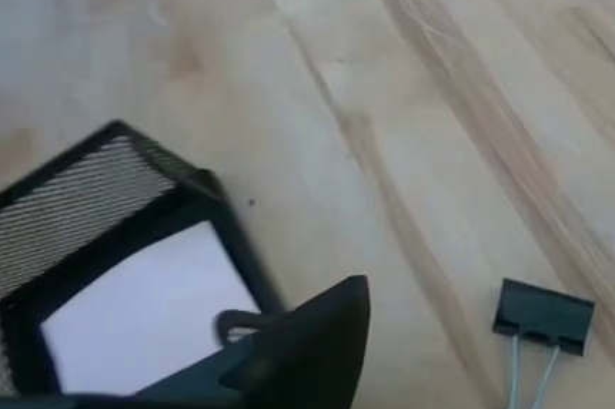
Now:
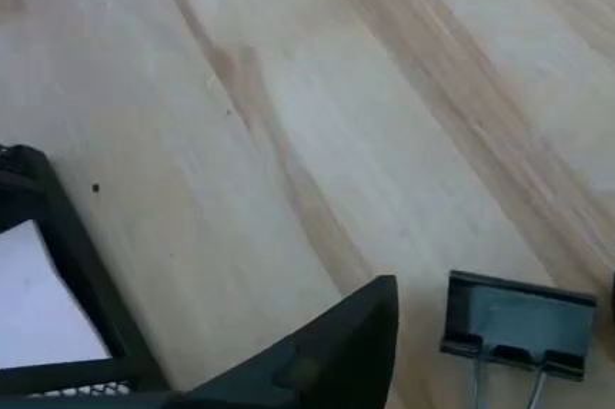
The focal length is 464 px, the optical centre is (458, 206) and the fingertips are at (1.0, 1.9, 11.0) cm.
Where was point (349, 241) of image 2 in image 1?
[429, 252]
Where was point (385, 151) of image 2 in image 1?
[457, 193]
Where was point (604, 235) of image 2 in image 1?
[601, 263]
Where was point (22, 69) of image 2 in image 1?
[200, 113]
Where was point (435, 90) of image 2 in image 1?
[494, 155]
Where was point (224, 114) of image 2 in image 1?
[345, 159]
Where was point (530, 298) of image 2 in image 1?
[552, 299]
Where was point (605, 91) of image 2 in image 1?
[608, 167]
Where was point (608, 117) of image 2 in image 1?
[609, 185]
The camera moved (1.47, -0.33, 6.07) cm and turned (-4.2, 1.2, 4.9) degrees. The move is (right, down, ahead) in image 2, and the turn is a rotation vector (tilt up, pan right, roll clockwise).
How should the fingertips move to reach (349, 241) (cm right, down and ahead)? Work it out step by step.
Match in image 1: (429, 252)
Lens distortion: small
With the camera's turn undone = (429, 252) rotated by (4.2, -1.2, -4.9) degrees = (422, 221)
Parallax in x = 422 - 349 = 73 px
Pixels from centre = 422 - 458 = -36 px
Depth = (focal length * move right - pixels from centre * move ahead) / parallax = (464 * 1.47 - (-36) * 6.07) / 73 = (682.08 - (-218.52)) / 73 = 900.6 / 73 = 12.3 cm
Right of the camera = (x - centre x) * depth / focal length = (349 - 458) * 12.3 / 464 = -2.9 cm
Down from the camera = (y - centre y) * depth / focal length = (241 - 206) * 12.3 / 464 = 0.9 cm
Offset = (right, down, depth) - fingertips = (-2.9, 0.9, 12.3) - (1.0, 1.9, 11.0) = (-3.9, -1.0, 1.3) cm
Between the fingers? no
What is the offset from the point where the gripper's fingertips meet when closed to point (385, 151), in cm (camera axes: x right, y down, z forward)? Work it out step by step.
Match in image 1: (457, 193)
Lens distortion: small
With the camera's turn undone = (457, 193) rotated by (4.2, -1.2, -4.9) degrees = (445, 159)
Parallax in x = 445 - 385 = 60 px
Pixels from centre = 445 - 458 = -13 px
Depth = (focal length * move right - pixels from centre * move ahead) / parallax = (464 * 1.47 - (-13) * 6.07) / 60 = (682.08 - (-78.91)) / 60 = 760.99 / 60 = 12.7 cm
Right of the camera = (x - centre x) * depth / focal length = (385 - 458) * 12.7 / 464 = -2.0 cm
Down from the camera = (y - centre y) * depth / focal length = (151 - 206) * 12.7 / 464 = -1.5 cm
Offset = (right, down, depth) - fingertips = (-2.0, -1.5, 12.7) - (1.0, 1.9, 11.0) = (-3.0, -3.4, 1.7) cm
Between the fingers? no
